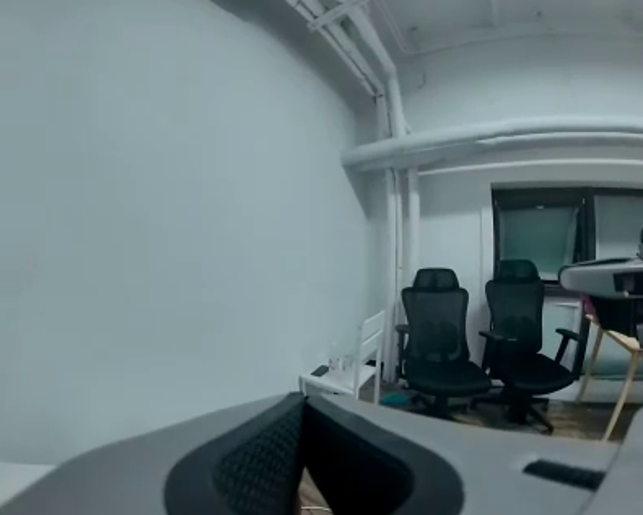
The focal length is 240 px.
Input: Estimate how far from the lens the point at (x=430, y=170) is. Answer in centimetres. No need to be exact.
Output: roughly 213 centimetres
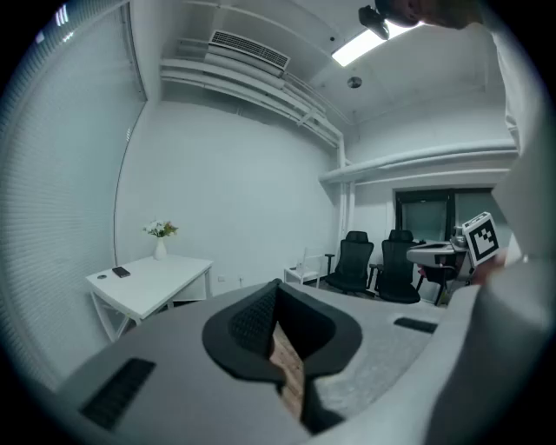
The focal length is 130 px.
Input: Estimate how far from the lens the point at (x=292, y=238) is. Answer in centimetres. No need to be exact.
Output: roughly 208 centimetres
